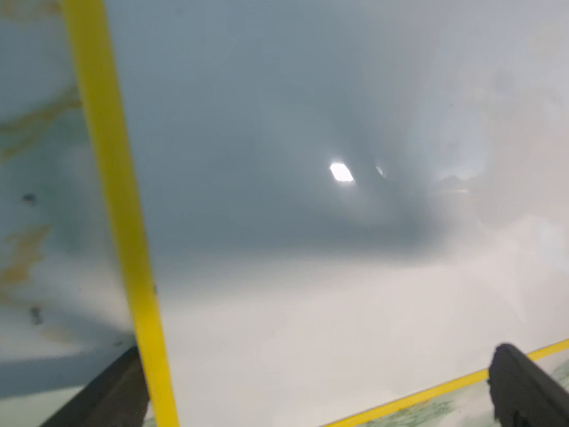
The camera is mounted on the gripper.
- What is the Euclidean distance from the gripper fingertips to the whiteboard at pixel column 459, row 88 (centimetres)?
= 7.6
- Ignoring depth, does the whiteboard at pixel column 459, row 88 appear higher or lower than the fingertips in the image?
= higher
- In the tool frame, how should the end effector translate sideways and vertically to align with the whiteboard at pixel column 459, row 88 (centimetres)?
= right by 3.4 and up by 6.7
